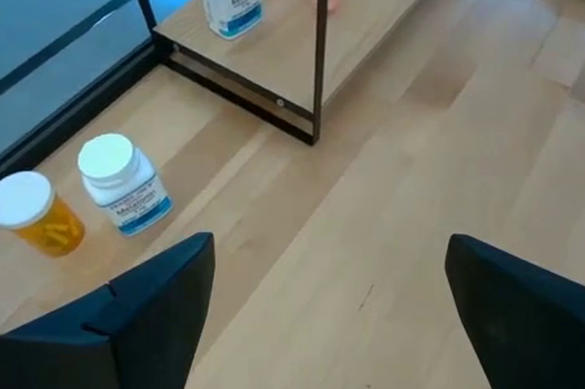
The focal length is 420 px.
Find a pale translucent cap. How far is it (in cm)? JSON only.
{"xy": [20, 199], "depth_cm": 29.8}
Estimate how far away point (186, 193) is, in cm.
37.7
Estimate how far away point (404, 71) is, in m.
0.453
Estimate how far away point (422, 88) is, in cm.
44.0
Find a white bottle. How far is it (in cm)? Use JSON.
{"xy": [122, 182], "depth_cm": 30.1}
